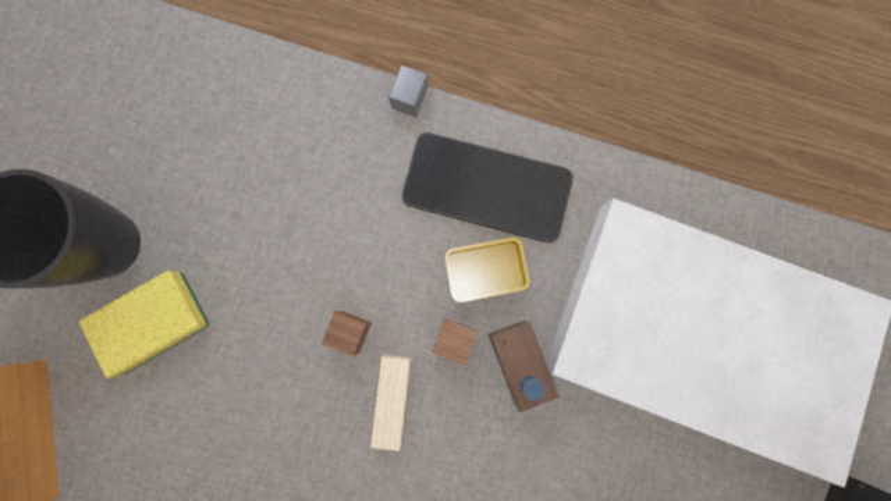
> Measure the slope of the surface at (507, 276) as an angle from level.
0 deg
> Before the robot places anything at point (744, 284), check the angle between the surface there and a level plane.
0 deg
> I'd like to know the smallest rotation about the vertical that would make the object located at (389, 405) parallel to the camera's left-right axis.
84 deg
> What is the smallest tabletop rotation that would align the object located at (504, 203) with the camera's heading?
75 deg
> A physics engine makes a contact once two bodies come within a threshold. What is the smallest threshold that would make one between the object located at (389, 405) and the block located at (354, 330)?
2.2cm
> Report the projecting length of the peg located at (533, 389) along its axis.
1.2cm
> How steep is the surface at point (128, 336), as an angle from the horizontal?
0 deg
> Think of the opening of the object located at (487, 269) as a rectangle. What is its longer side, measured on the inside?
6.5cm
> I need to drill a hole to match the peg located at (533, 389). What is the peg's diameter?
1.8cm
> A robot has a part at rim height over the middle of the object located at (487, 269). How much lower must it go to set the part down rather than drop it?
1.8cm
